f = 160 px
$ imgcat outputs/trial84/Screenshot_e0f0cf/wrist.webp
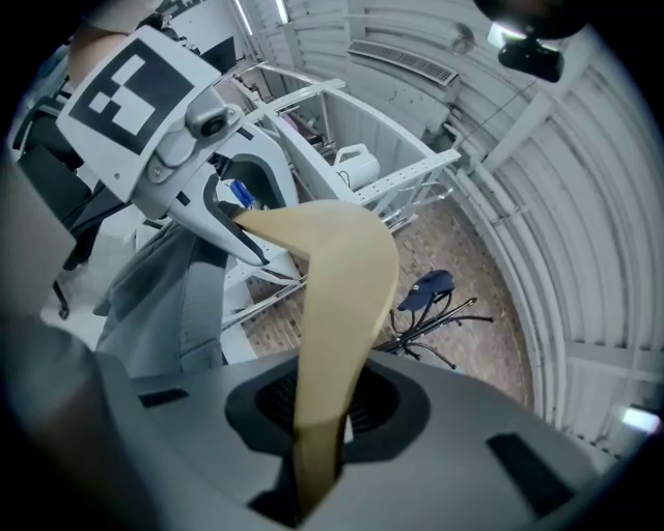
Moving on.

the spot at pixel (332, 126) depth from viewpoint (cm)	98.7
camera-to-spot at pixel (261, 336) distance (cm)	109.8
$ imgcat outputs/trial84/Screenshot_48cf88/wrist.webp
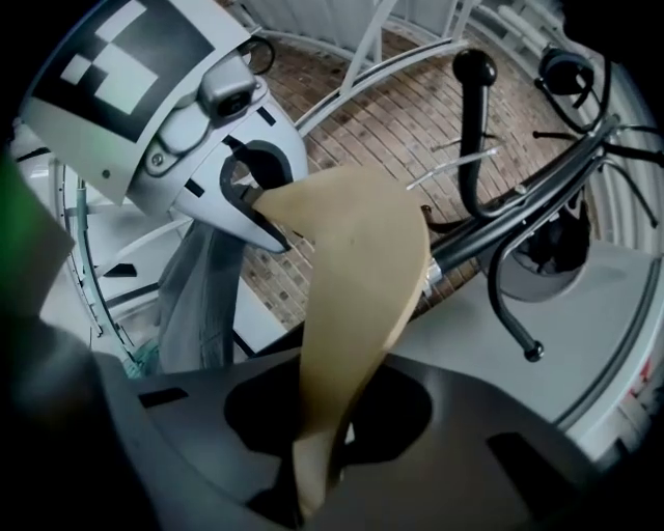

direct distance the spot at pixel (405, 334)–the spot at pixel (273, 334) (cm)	65.1
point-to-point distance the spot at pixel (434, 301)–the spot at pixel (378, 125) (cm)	72.7
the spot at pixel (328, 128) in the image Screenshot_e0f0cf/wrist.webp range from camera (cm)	106.8
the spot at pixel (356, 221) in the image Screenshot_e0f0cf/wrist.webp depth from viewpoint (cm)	9.8
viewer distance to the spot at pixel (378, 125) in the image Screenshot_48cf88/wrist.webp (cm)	45.5
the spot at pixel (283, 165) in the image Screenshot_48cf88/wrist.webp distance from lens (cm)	9.8
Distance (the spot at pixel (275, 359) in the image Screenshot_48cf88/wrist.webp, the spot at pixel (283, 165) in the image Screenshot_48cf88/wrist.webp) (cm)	12.4
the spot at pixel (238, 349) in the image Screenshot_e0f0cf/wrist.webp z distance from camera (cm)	105.8
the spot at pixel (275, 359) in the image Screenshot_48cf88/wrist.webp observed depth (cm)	7.1
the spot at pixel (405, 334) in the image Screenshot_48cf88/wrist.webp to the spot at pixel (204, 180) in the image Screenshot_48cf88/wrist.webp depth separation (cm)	41.9
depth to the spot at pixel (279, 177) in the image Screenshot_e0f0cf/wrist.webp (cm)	11.9
